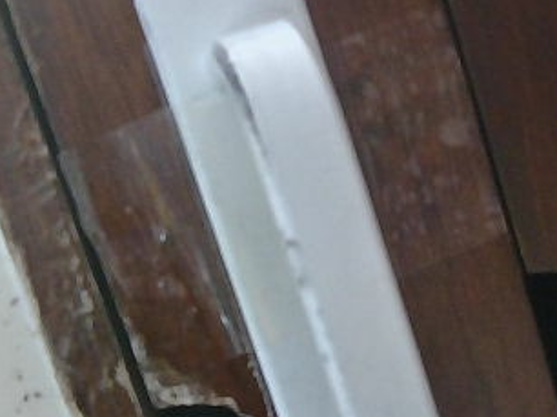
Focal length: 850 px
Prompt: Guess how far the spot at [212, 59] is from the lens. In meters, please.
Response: 0.154 m

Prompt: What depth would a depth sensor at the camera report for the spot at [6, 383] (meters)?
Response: 0.162 m

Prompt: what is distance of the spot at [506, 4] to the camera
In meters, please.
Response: 0.169 m

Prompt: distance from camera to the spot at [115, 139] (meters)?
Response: 0.158 m

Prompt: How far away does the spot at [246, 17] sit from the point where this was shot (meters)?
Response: 0.156 m

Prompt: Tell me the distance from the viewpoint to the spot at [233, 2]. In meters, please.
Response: 0.156 m

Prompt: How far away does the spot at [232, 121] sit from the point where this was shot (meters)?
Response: 0.152 m

